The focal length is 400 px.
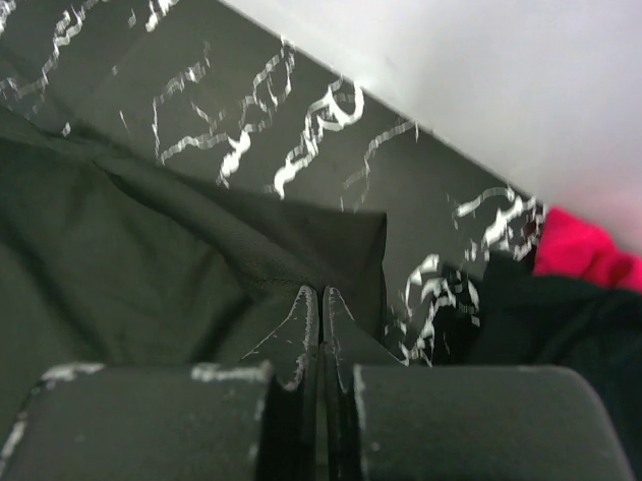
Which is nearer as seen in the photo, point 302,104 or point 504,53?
point 504,53

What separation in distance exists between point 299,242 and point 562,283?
0.453 ft

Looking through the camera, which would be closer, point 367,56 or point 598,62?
point 598,62

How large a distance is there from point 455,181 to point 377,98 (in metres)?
0.074

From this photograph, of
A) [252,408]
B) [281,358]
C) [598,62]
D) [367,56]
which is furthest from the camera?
[367,56]

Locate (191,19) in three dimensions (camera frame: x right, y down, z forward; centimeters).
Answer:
(-8.4, -14.4, 25.9)

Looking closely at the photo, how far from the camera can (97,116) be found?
244 mm

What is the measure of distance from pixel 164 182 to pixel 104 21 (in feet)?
0.380

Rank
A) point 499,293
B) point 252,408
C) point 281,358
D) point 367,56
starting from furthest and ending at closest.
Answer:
point 367,56 > point 499,293 > point 281,358 > point 252,408

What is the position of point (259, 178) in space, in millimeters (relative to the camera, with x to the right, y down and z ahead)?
(-38, -38, 247)

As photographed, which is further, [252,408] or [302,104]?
[302,104]

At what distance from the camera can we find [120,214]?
24.9 cm

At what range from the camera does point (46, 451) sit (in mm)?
30

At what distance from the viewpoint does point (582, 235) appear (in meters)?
0.233

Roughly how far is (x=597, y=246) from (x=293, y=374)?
0.757 feet

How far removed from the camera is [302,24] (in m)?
0.248

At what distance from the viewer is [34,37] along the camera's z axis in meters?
0.248

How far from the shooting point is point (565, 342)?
18.4 centimetres

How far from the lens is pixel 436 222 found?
9.92 inches

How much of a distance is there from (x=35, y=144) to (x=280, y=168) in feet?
0.493

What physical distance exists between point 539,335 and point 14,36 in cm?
34.8

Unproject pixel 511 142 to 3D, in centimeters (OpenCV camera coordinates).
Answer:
(11.2, -5.7, 23.2)

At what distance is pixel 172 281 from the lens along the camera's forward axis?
248 millimetres
